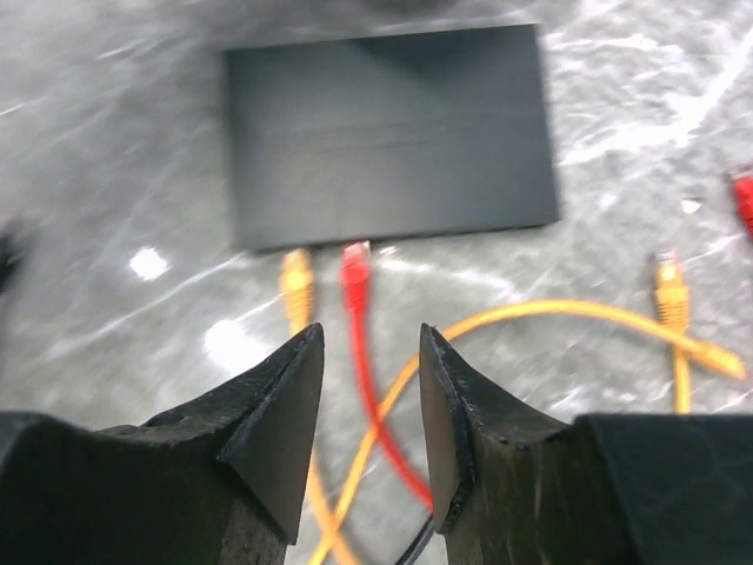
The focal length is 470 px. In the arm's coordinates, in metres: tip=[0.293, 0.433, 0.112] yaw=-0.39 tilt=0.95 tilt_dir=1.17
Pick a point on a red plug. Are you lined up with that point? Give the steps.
Red plug: pixel (355, 263)
Where the gripper would land if lowered vertically: (376, 329)
Error right in the picture ≈ -0.009 m
Error up in the picture ≈ 0.033 m
Picture right, in the arm's axes = (cos(yaw), sin(yaw)) = (cos(-0.39), sin(-0.39)) = (0.925, -0.380)
Picture up, in the arm's axes = (-sin(yaw), cos(yaw)) = (0.380, 0.925)
Move = error right × picture right + error up × picture up = -0.009 × (0.925, -0.380) + 0.033 × (0.380, 0.925) = (0.004, 0.034) m
New position = tip + move = (0.293, 0.433) + (0.004, 0.034) = (0.297, 0.467) m
Distance to move = √(0.004² + 0.034²) = 0.034 m
Lined up (within 0.02 m)? 0.034 ≥ 0.02, so no
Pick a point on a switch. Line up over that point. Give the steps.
Switch: pixel (388, 135)
Where the gripper would land if lowered vertically: (376, 329)
Error right in the picture ≈ 0.007 m
Error up in the picture ≈ 0.094 m
Picture right, in the arm's axes = (cos(yaw), sin(yaw)) = (cos(-0.39), sin(-0.39)) = (0.925, -0.380)
Picture up, in the arm's axes = (-sin(yaw), cos(yaw)) = (0.380, 0.925)
Move = error right × picture right + error up × picture up = 0.007 × (0.925, -0.380) + 0.094 × (0.380, 0.925) = (0.042, 0.084) m
New position = tip + move = (0.293, 0.433) + (0.042, 0.084) = (0.335, 0.517) m
Distance to move = √(0.042² + 0.084²) = 0.094 m
Already lined up (within 0.02 m)? 0.094 ≥ 0.02, so no
